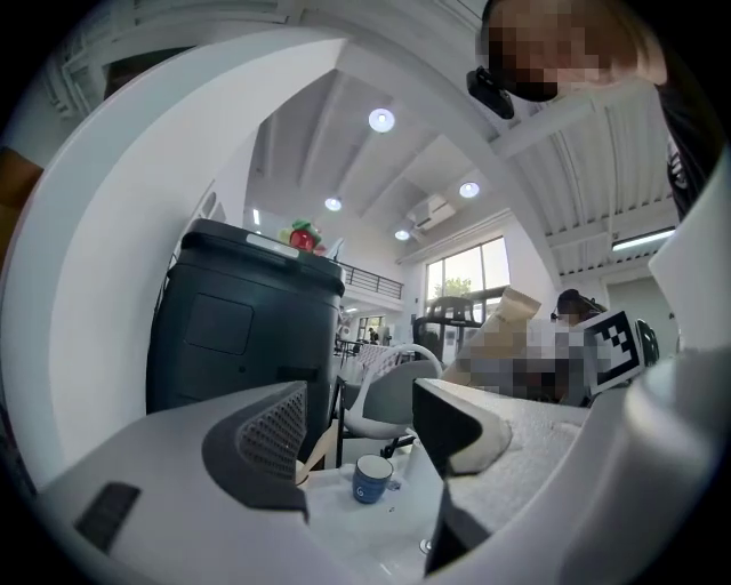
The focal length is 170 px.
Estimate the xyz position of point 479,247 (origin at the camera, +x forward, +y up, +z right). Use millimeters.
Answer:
(5022, 1539, 3795)

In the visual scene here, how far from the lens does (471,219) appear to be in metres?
4.630

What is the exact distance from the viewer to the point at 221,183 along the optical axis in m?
1.332

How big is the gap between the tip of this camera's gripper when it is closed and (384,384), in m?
0.564

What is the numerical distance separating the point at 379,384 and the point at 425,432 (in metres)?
0.588

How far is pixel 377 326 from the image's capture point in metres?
7.164

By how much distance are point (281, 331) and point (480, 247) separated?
631.2 centimetres

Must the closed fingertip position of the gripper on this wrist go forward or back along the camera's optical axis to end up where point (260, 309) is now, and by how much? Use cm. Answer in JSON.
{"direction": "forward", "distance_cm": 28.4}

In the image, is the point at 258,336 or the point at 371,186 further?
the point at 371,186

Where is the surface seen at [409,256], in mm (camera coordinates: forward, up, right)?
(6688, 1487, 1788)

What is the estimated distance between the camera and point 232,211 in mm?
1939

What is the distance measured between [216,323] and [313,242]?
33.6cm

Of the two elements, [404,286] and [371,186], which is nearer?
[371,186]

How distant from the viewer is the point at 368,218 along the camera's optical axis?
250.09 inches

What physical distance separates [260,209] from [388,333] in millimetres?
6617

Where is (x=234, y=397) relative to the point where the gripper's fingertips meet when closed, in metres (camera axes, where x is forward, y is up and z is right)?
(-0.055, 0.010, -0.062)

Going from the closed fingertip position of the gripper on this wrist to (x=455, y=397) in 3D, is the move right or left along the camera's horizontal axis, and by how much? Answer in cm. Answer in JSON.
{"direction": "right", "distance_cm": 3.1}

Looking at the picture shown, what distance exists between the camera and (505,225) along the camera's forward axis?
13.462 feet

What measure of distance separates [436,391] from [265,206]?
268.74 inches

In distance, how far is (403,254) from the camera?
24.088 ft

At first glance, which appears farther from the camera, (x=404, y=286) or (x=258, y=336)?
(x=404, y=286)

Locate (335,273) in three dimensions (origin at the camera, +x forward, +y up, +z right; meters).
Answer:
(0.479, 0.056, -0.083)

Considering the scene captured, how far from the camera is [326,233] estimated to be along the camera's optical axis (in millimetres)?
6048

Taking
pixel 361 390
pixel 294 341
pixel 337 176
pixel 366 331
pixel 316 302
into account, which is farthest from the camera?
pixel 366 331

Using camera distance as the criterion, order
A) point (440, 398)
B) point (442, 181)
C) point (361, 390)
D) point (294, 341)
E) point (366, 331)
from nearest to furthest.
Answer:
point (440, 398), point (361, 390), point (294, 341), point (442, 181), point (366, 331)

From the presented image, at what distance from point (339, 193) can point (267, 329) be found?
20.239 ft

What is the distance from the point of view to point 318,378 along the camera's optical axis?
1.510 feet
